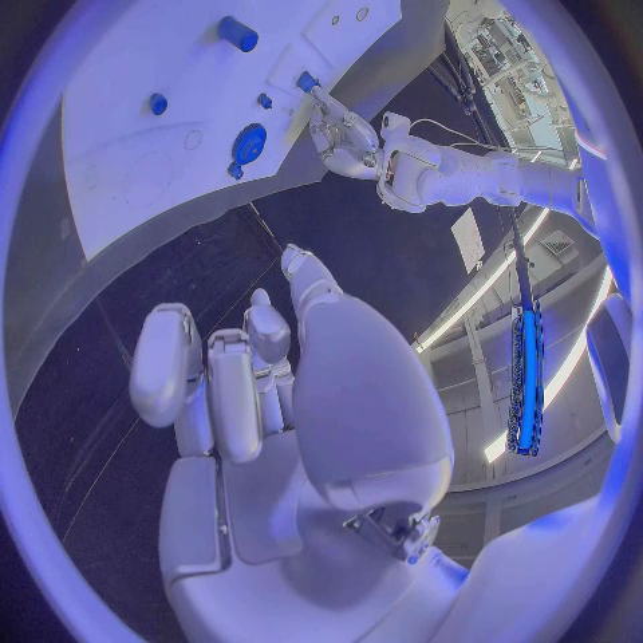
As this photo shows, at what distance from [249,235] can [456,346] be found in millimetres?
3193

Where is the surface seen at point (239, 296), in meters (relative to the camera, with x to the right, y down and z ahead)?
(-0.350, -0.090, 0.792)

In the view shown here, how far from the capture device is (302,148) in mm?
371

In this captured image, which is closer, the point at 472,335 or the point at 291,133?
the point at 291,133

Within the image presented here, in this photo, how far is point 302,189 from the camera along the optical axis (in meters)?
0.90

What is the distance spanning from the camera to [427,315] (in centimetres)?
105.3

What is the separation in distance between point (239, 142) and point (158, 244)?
182mm

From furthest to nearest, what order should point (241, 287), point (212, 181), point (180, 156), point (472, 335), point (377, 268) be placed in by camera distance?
1. point (472, 335)
2. point (377, 268)
3. point (241, 287)
4. point (212, 181)
5. point (180, 156)

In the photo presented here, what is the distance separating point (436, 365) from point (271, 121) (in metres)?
3.36

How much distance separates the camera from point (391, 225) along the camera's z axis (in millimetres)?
931

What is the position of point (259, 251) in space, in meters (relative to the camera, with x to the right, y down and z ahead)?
(-0.295, -0.297, 0.907)

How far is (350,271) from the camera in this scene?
1.04 metres

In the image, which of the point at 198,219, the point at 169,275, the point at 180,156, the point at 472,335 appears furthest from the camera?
the point at 472,335

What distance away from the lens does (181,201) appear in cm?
20.2

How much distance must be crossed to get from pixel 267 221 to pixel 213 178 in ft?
2.62

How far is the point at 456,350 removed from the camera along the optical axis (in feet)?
7.99

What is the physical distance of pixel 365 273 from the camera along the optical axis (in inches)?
40.75

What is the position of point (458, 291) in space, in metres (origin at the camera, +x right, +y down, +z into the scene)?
(0.954, -0.157, 0.970)

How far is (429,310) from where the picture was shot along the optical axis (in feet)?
3.42

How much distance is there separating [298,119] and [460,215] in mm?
1160

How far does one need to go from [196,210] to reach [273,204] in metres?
0.78

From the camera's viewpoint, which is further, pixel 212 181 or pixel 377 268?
pixel 377 268
